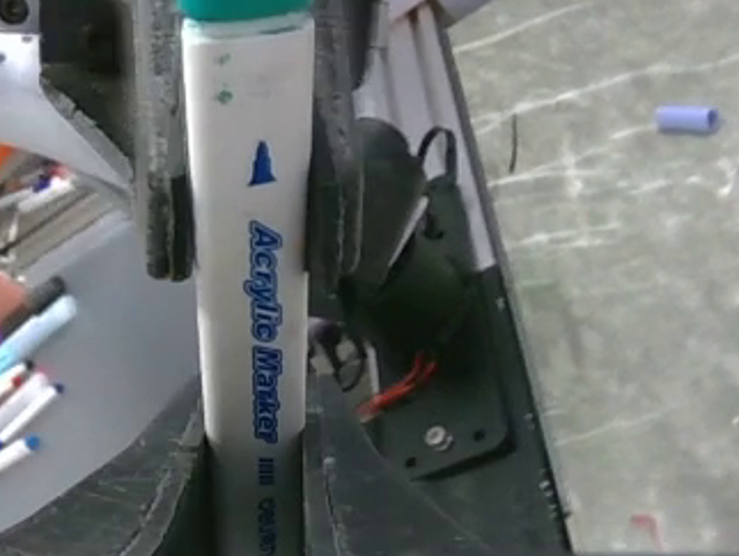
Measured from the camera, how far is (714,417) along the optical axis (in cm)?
40.4

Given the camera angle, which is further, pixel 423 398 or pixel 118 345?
pixel 118 345

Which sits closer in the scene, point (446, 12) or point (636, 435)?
point (636, 435)

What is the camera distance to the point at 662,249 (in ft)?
1.531

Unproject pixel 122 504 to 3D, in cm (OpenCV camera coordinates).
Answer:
(-2.4, 2.2, 8.7)

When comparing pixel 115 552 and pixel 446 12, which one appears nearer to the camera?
pixel 115 552

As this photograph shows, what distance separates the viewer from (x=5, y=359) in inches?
30.24

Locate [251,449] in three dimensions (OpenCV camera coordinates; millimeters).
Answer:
(-15, 22, 115)

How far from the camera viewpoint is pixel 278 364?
10.9 cm

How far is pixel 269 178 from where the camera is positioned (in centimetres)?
9.5

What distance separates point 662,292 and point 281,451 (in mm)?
370

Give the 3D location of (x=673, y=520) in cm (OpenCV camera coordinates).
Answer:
(12.7, 10.2, 39.0)

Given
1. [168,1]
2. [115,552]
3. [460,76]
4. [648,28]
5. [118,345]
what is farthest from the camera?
[118,345]

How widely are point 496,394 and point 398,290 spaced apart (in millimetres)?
72

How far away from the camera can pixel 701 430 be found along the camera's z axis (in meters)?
0.404

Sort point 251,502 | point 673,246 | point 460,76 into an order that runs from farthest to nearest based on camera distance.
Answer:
point 460,76
point 673,246
point 251,502

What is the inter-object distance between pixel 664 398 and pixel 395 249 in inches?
5.51

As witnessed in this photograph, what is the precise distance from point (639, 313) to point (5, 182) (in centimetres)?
78.9

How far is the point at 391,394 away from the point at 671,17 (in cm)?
28.0

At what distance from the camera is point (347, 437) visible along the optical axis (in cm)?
10.9

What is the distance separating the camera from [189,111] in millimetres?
89

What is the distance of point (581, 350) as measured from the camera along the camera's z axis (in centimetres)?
46.2

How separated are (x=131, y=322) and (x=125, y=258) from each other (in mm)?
83
